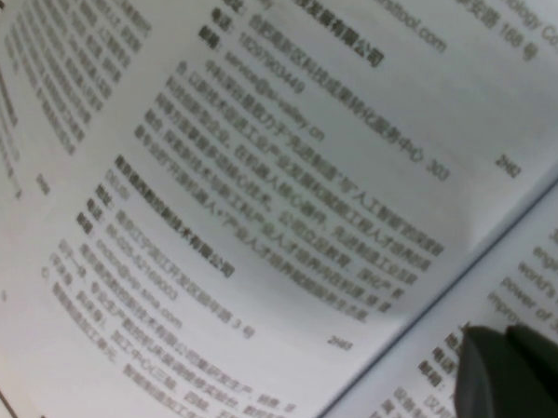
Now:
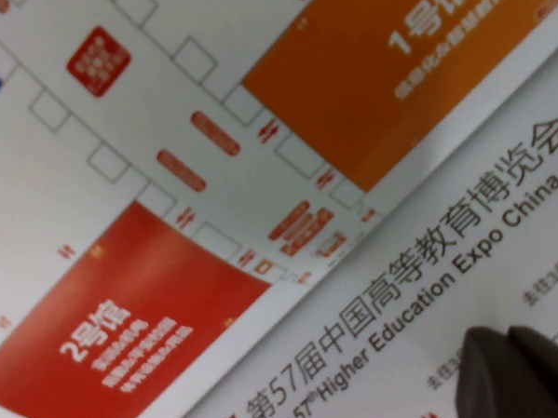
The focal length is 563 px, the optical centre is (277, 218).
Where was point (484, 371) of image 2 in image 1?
on the gripper
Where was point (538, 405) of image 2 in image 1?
on the gripper
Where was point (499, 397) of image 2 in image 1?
on the gripper
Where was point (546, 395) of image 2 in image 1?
on the gripper
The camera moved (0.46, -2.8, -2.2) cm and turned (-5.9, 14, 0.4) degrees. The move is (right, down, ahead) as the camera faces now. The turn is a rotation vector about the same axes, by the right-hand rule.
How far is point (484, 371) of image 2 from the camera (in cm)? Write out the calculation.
In image 1: it moves with the camera, so can't triangulate
Depth by eye ~ 9.9 cm
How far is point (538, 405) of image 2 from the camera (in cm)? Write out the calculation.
In image 1: it moves with the camera, so can't triangulate
Depth by eye ~ 8.5 cm
